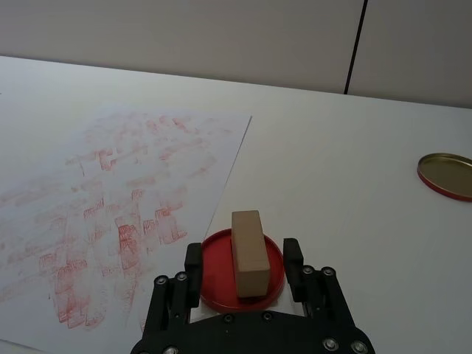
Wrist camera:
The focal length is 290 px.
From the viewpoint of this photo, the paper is 27cm away.
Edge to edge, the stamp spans 2cm.
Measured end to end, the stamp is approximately 5cm.
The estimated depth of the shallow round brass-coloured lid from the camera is 28cm.
